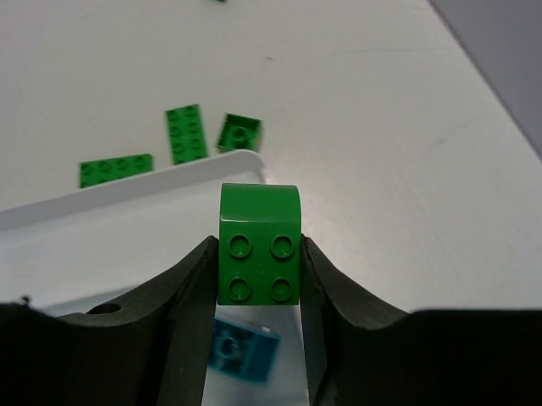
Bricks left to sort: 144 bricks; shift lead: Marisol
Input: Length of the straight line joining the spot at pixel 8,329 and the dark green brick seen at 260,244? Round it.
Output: Around 10 cm
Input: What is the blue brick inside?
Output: The white tray
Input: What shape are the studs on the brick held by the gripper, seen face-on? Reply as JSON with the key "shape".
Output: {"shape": "round"}
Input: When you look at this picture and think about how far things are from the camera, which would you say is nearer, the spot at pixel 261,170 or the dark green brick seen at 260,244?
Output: The dark green brick seen at 260,244
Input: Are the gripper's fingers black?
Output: Yes, they are black.
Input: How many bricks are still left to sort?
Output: There are 144 bricks left to sort.
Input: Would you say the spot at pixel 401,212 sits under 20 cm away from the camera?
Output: No
